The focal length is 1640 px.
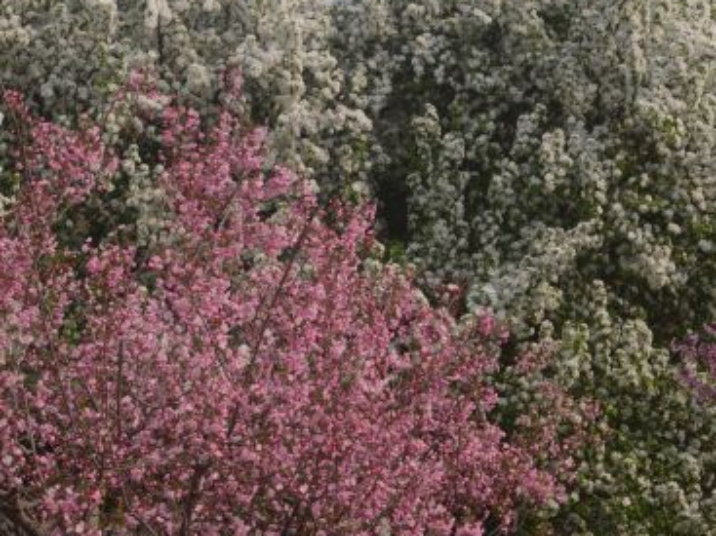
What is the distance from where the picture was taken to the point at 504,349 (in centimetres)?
3241

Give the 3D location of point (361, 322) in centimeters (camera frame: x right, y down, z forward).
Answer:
(4, 56, 1692)

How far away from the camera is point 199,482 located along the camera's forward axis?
1421cm

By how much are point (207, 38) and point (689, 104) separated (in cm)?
934

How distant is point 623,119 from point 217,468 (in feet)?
62.7

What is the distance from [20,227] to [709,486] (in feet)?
67.5

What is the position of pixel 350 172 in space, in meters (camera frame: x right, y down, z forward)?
(-0.16, -1.90, 32.82)

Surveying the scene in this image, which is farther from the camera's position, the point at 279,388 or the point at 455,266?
the point at 455,266

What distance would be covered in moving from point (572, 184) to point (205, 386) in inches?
716

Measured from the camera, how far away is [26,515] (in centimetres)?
1508

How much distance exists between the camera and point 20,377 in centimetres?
1497

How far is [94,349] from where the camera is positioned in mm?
14832

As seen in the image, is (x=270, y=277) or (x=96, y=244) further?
(x=96, y=244)

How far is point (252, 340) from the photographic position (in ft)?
48.5

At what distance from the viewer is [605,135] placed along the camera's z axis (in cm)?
3196

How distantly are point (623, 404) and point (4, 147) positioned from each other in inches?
505

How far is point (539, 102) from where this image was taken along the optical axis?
1318 inches

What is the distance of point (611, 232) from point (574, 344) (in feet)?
8.20

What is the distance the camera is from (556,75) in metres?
32.6

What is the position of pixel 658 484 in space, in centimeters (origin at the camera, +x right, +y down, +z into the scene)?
(565, 409, 3126)

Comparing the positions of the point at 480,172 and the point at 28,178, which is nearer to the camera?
the point at 28,178
